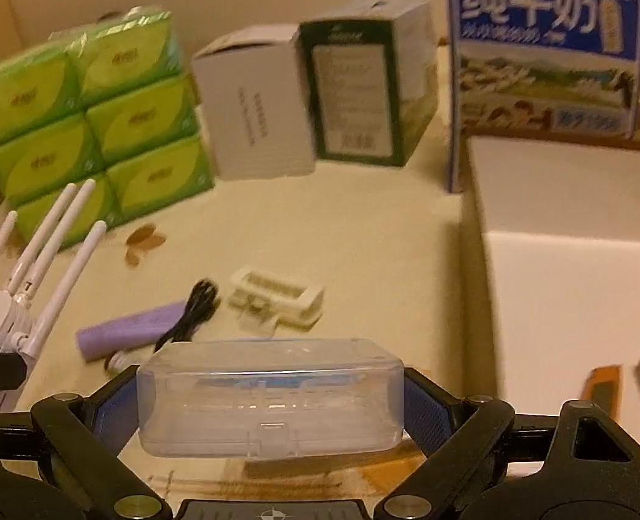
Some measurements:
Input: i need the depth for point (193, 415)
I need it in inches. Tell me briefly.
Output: Point (193, 415) lies at roughly 4.3 inches from the camera.
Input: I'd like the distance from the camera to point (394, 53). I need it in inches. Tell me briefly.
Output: In camera coordinates, point (394, 53) has a depth of 20.1 inches.
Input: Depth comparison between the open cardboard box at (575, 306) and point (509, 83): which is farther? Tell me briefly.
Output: For the open cardboard box at (575, 306) versus point (509, 83), the deeper object is point (509, 83).
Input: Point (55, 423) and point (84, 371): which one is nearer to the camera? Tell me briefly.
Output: In the comparison between point (55, 423) and point (84, 371), the closer to the camera is point (55, 423).
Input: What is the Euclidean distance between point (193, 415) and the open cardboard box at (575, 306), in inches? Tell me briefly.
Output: Straight-line distance, point (193, 415) to the open cardboard box at (575, 306): 14.6 inches.
